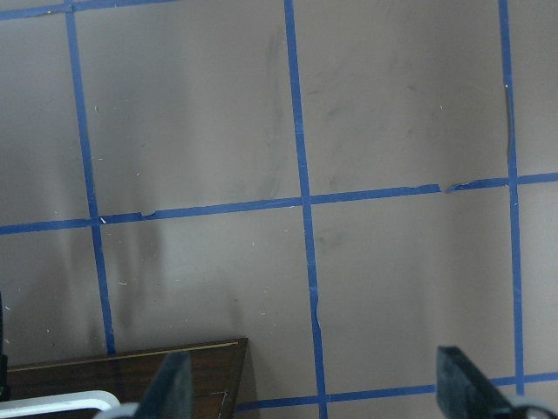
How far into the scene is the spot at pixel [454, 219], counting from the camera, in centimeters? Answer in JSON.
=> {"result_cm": 47}
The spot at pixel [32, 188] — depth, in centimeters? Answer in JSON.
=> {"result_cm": 46}
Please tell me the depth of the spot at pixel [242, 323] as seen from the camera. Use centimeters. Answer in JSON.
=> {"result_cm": 48}
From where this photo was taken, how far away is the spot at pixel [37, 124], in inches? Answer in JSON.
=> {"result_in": 18}
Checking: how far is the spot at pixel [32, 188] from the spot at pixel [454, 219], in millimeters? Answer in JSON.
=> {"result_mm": 487}
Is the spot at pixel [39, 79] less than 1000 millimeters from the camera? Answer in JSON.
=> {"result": true}
